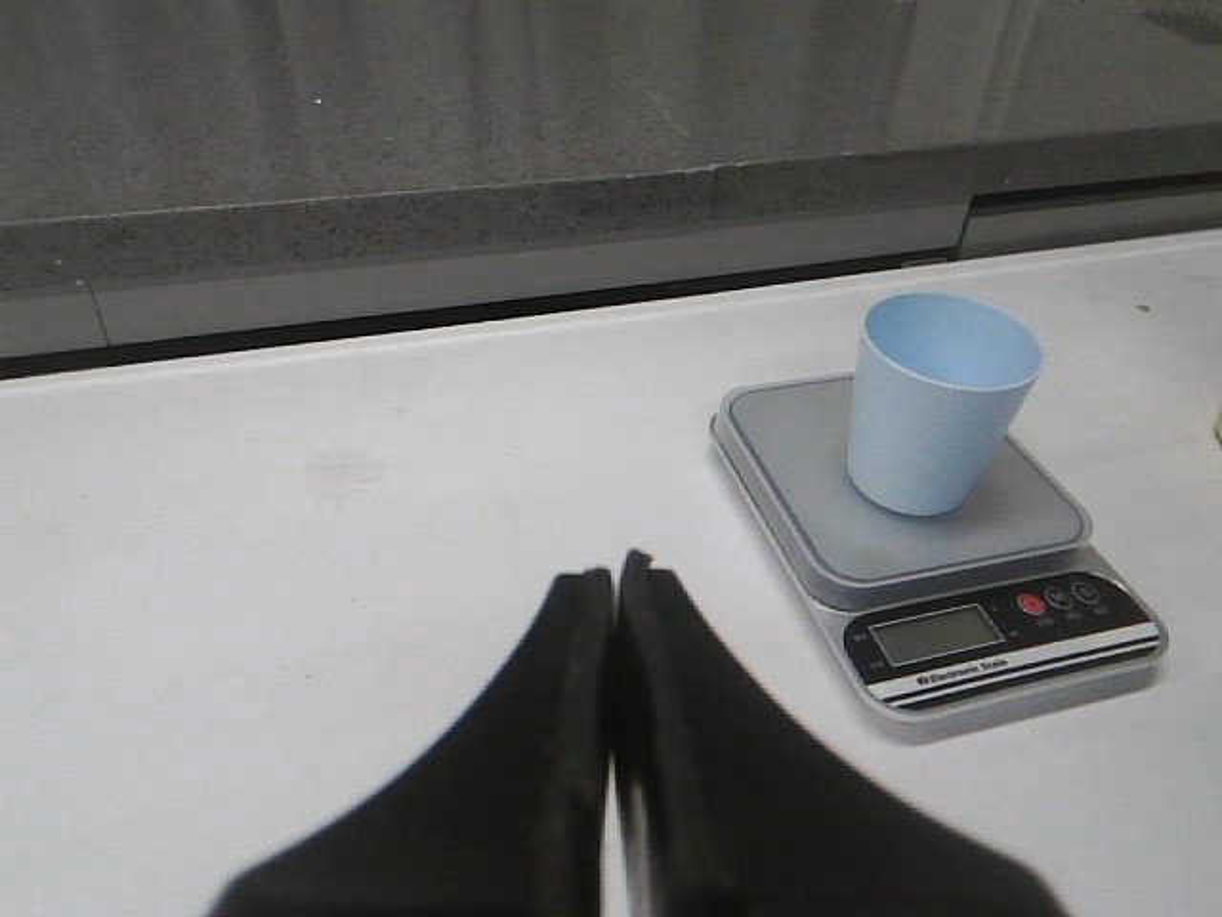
Query: Hey, quick question: would the cup be narrow enough for the gripper if the fingers open to 0.1 meters? Return a boolean.
Result: True
Query: Which 3D move takes the cup at column 948, row 363 to the scale platform at column 978, row 606, stated as camera left/right, up/down and forward/back distances? [meters] Roughly is fine.
Result: 0.00 meters to the right; 0.11 meters down; 0.03 meters back.
